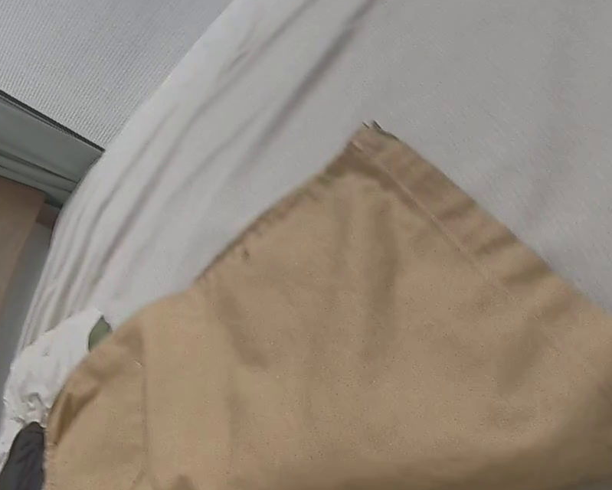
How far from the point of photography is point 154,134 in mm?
769

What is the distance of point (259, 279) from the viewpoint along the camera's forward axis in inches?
10.63

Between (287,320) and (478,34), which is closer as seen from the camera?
(287,320)

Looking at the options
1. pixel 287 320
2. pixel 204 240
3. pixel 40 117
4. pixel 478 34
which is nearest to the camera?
pixel 287 320

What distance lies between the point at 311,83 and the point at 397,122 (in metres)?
0.144

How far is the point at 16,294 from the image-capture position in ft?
3.407

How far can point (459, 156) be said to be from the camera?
0.736 feet

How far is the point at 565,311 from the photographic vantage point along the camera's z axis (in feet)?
0.470

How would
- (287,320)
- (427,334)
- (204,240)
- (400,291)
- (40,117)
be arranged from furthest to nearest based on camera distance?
(40,117) → (204,240) → (287,320) → (400,291) → (427,334)

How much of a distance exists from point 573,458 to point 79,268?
813 millimetres

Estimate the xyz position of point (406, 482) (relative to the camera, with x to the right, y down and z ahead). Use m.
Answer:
(0.038, 0.081, 0.123)

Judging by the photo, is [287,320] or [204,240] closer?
[287,320]

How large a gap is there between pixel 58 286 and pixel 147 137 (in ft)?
1.281

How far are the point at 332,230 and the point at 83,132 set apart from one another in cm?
126.1

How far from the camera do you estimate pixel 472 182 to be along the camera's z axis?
0.210 meters

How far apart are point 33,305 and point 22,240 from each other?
11.80 inches

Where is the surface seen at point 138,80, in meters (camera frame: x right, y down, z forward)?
(-0.507, -0.531, 1.152)

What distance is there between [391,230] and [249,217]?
159 mm

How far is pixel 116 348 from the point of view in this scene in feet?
1.060

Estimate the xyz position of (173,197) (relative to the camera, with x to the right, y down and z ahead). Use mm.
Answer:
(-171, -66, 503)

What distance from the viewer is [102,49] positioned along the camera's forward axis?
1.058 meters

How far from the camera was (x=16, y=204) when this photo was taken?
1.139 meters
